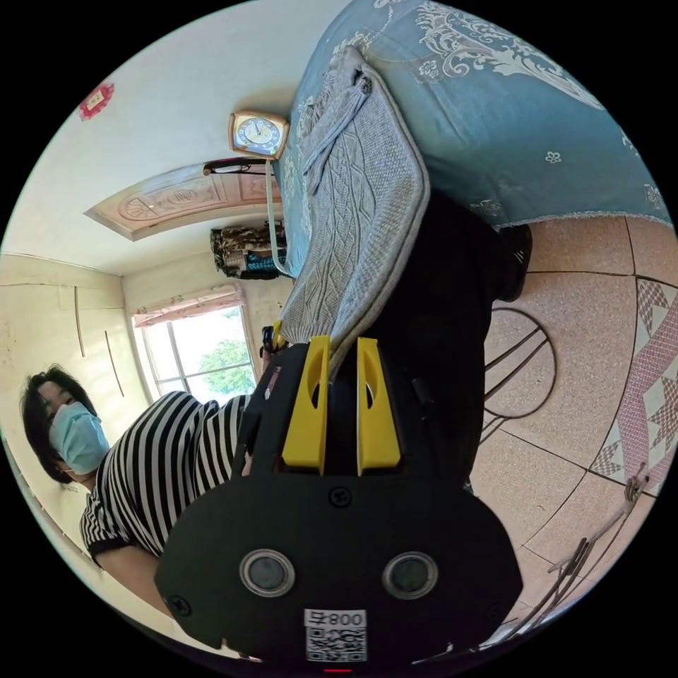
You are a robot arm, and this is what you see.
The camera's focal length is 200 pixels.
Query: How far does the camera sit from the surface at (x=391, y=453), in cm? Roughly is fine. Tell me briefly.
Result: The surface at (x=391, y=453) is at a depth of 6 centimeters.
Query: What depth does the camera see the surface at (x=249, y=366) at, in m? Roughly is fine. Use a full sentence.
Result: From the lens, the surface at (x=249, y=366) is about 3.41 meters away.
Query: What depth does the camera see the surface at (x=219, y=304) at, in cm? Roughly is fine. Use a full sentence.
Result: In this image, the depth of the surface at (x=219, y=304) is roughly 275 centimeters.
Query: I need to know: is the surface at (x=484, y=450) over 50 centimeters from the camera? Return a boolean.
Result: True
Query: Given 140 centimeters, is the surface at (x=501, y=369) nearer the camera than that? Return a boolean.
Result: True
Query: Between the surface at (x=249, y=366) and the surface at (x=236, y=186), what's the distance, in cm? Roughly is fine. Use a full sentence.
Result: The Euclidean distance from the surface at (x=249, y=366) to the surface at (x=236, y=186) measures 287 centimeters.
